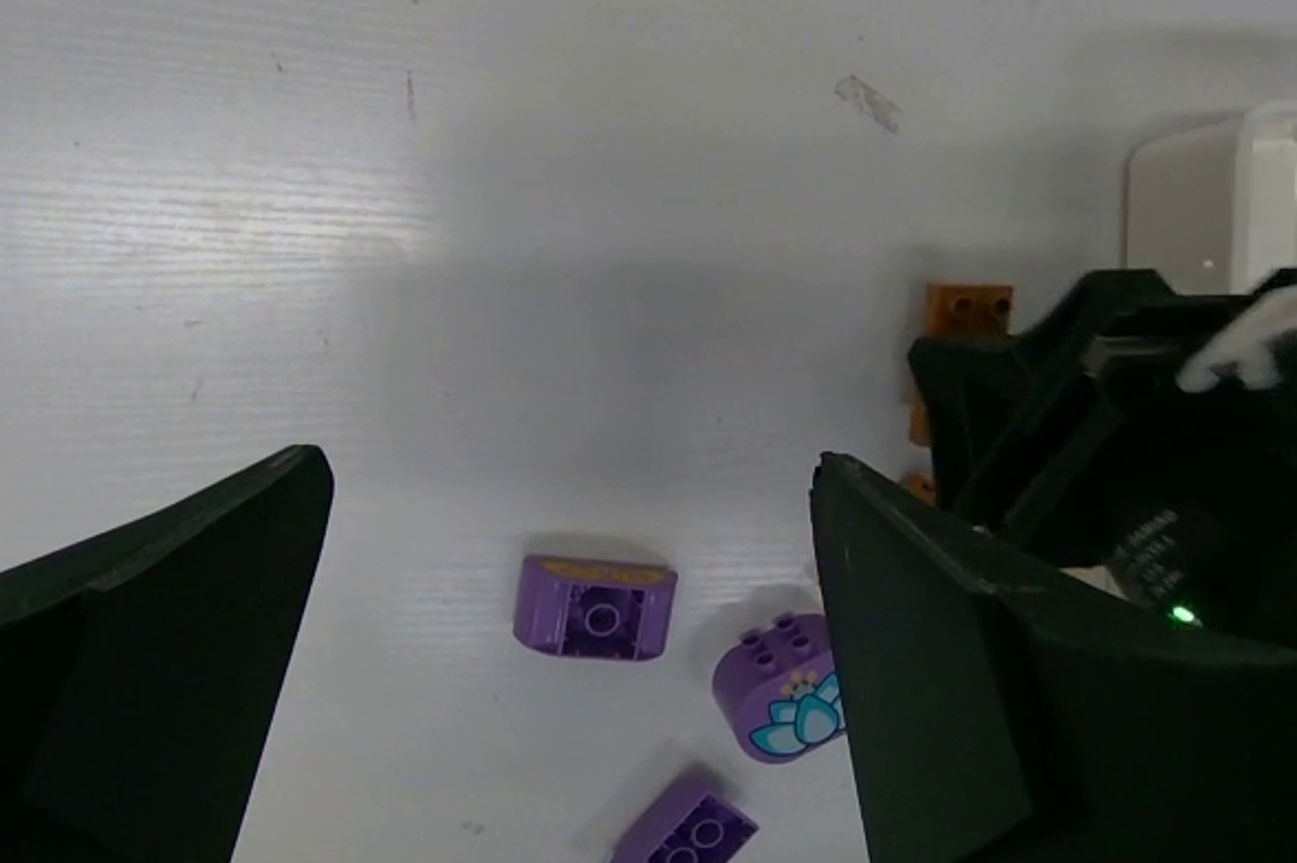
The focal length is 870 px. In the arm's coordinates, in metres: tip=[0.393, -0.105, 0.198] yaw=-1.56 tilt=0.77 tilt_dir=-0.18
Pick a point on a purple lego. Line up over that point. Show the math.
Purple lego: at (595, 608)
Going straight down, the gripper lands at: (491, 355)
Error right in the image ≈ 0.037 m
Error up in the image ≈ -0.097 m
Image right, in the arm's axes = (cos(yaw), sin(yaw)) = (cos(-1.56), sin(-1.56)) = (0.011, -1.000)
Image up, in the arm's axes = (-sin(yaw), cos(yaw)) = (1.000, 0.011)
Move = error right × image right + error up × image up = 0.037 × (0.011, -1.000) + (-0.097) × (1.000, 0.011) = (-0.097, -0.038) m
Goal = tip + move = (0.393, -0.105) + (-0.097, -0.038) = (0.296, -0.143) m
Length of the move = √((-0.097)² + (-0.038)²) = 0.104 m
Lined up to begin with (within 0.02 m)? 0.104 ≥ 0.02, so no
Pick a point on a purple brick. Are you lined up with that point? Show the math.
Purple brick: at (688, 837)
Going straight down, the gripper lands at: (491, 355)
Error right in the image ≈ 0.077 m
Error up in the image ≈ -0.202 m
Image right, in the arm's axes = (cos(yaw), sin(yaw)) = (cos(-1.56), sin(-1.56)) = (0.011, -1.000)
Image up, in the arm's axes = (-sin(yaw), cos(yaw)) = (1.000, 0.011)
Move = error right × image right + error up × image up = 0.077 × (0.011, -1.000) + (-0.202) × (1.000, 0.011) = (-0.201, -0.079) m
Goal = tip + move = (0.393, -0.105) + (-0.201, -0.079) = (0.192, -0.184) m
Length of the move = √((-0.201)² + (-0.079)²) = 0.216 m
Lined up (within 0.02 m)? 0.216 ≥ 0.02, so no
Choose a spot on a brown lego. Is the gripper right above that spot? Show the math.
Brown lego: at (956, 309)
Going straight down, the gripper lands at: (491, 355)
Error right in the image ≈ 0.182 m
Error up in the image ≈ 0.017 m
Image right, in the arm's axes = (cos(yaw), sin(yaw)) = (cos(-1.56), sin(-1.56)) = (0.011, -1.000)
Image up, in the arm's axes = (-sin(yaw), cos(yaw)) = (1.000, 0.011)
Move = error right × image right + error up × image up = 0.182 × (0.011, -1.000) + 0.017 × (1.000, 0.011) = (0.019, -0.182) m
Goal = tip + move = (0.393, -0.105) + (0.019, -0.182) = (0.412, -0.287) m
Length of the move = √(0.019² + (-0.182)²) = 0.183 m
Lined up (within 0.02 m)? 0.183 ≥ 0.02, so no
